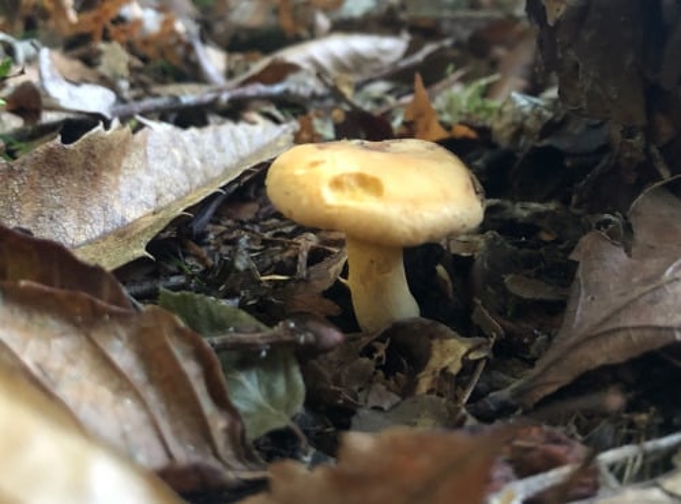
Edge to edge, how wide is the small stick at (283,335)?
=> That'd be about 0.5 centimetres.
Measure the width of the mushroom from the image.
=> Approximately 4.5 centimetres.
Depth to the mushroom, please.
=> About 26.1 centimetres from the camera.
